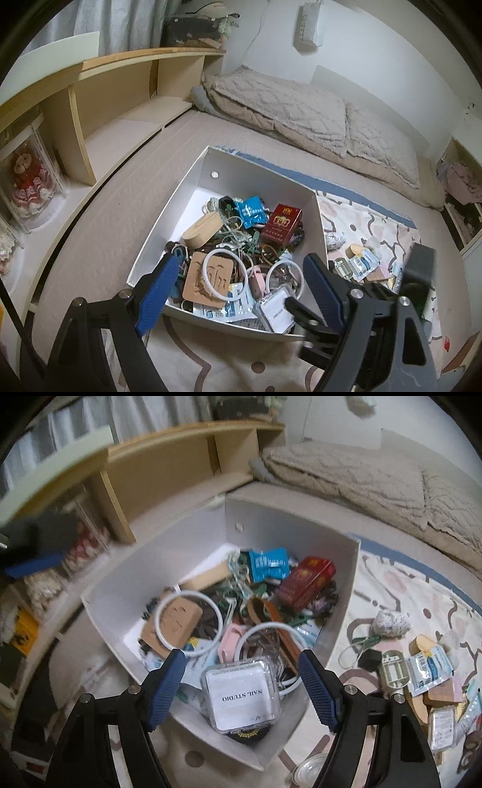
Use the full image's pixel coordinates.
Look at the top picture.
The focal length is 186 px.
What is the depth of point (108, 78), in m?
0.42
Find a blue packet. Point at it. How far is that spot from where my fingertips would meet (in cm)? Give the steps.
Where the fingertips would meet: pixel (239, 255), depth ≈ 13.1 cm
Blue packet: pixel (252, 211), depth ≈ 37.4 cm
Ahead = object depth - fingertip depth = 37.4 - 13.1 = 24.3 cm
Right of the fingertips ≈ 2.6 cm
Down from the fingertips ≈ -2.6 cm
Distance = √(ahead² + right² + down²) = √(24.3² + 2.6² + (-2.6)²) = 24.6 cm
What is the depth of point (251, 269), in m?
0.28
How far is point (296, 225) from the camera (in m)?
0.36
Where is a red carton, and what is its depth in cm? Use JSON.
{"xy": [281, 225], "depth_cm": 35.5}
